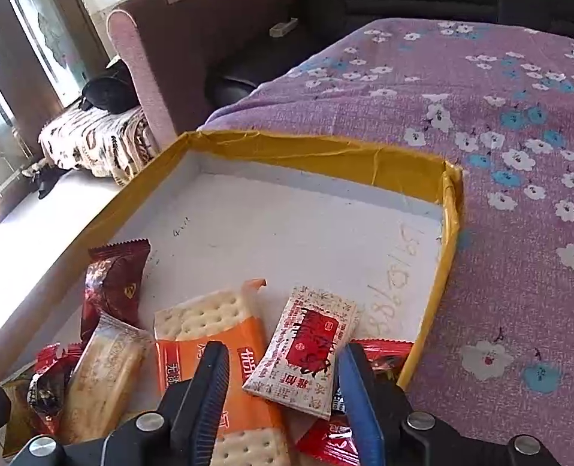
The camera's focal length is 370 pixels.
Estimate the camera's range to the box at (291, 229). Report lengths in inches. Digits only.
9.8
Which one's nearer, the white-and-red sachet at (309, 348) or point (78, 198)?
white-and-red sachet at (309, 348)
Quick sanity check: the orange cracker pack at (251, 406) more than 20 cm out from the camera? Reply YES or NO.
NO.
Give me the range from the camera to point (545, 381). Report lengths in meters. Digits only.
0.138
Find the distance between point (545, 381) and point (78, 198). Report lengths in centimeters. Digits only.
240.2
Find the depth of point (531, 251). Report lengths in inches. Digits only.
7.5
